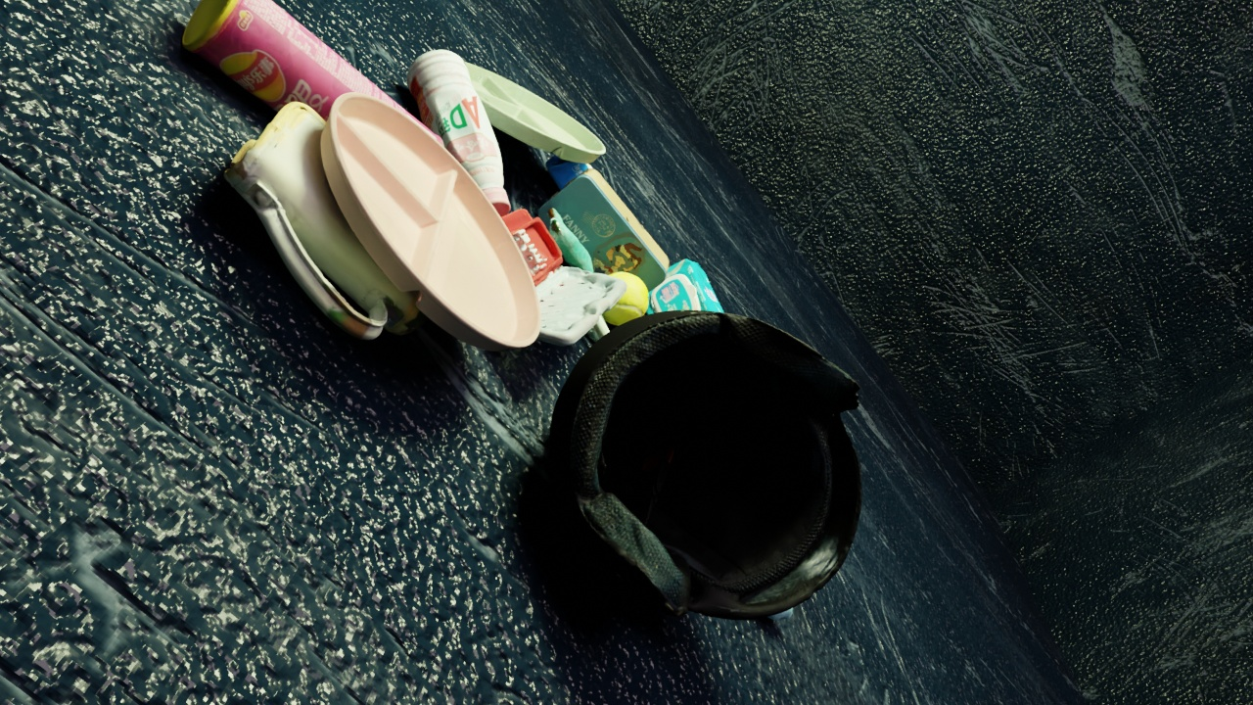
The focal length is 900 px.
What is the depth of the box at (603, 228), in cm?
113.0
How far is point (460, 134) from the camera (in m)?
0.923
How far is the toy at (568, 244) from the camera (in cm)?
107.5
